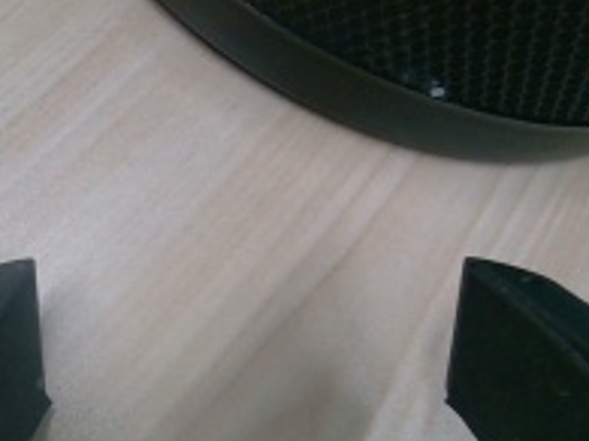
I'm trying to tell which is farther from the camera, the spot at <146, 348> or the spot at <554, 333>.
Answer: The spot at <146, 348>.
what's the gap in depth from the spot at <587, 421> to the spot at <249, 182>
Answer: 6.1 cm.
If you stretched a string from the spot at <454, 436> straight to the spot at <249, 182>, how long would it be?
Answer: 6.3 cm.
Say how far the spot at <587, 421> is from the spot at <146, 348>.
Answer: 6.9 cm.
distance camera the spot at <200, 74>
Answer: 14.4 cm.
